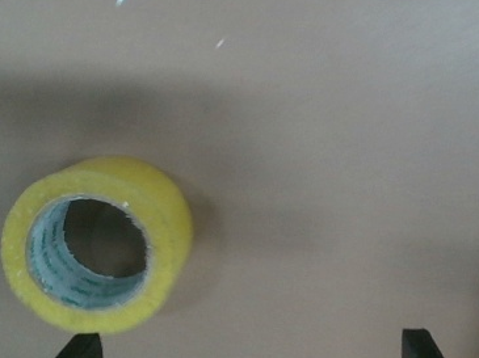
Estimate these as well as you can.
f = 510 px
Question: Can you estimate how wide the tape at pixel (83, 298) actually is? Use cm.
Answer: 10.5 centimeters

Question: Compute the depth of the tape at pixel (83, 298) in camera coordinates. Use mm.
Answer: 325 millimeters

